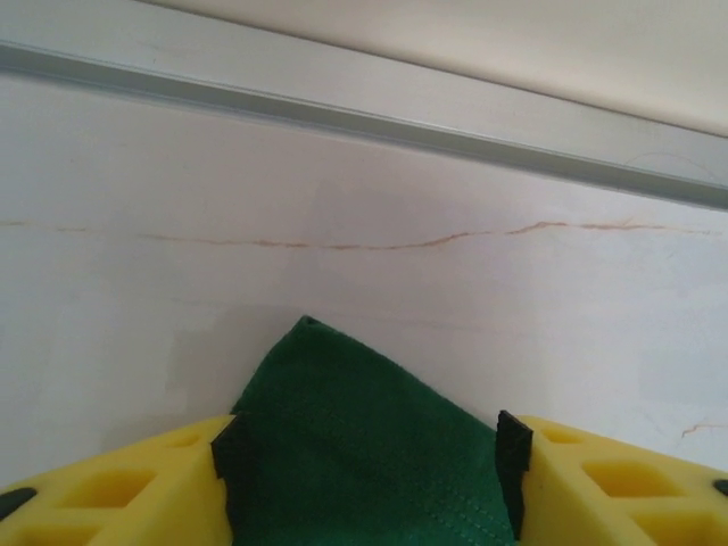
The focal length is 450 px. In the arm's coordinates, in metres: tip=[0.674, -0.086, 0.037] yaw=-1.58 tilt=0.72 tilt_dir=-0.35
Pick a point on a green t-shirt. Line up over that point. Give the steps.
Green t-shirt: at (352, 432)
Spot straight below the gripper: (365, 435)
Gap right in the picture: about -0.003 m
Gap up in the picture: about 0.001 m
Picture right, in the arm's axes = (cos(yaw), sin(yaw)) = (cos(-1.58), sin(-1.58)) = (-0.009, -1.000)
Picture up, in the arm's axes = (-sin(yaw), cos(yaw)) = (1.000, -0.009)
Move = gap right * picture right + gap up * picture up = -0.003 * (-0.009, -1.000) + 0.001 * (1.000, -0.009) = (0.001, 0.003) m
Goal = tip + move = (0.674, -0.086) + (0.001, 0.003) = (0.675, -0.083) m
Distance to move = sqrt(0.001^2 + 0.003^2) = 0.003 m
Lined up before moving (within 0.02 m)? 0.003 < 0.02, so yes
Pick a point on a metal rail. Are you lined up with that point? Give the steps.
Metal rail: at (364, 120)
Spot straight below the gripper: (365, 435)
Gap right in the picture: about 0.000 m
Gap up in the picture: about 0.078 m
Picture right, in the arm's axes = (cos(yaw), sin(yaw)) = (cos(-1.58), sin(-1.58)) = (-0.009, -1.000)
Picture up, in the arm's axes = (-sin(yaw), cos(yaw)) = (1.000, -0.009)
Move = gap right * picture right + gap up * picture up = 0.000 * (-0.009, -1.000) + 0.078 * (1.000, -0.009) = (0.078, -0.001) m
Goal = tip + move = (0.674, -0.086) + (0.078, -0.001) = (0.752, -0.087) m
Distance to move = sqrt(0.078^2 + (-0.001)^2) = 0.078 m
Lined up (within 0.02 m)? 0.078 >= 0.02, so no
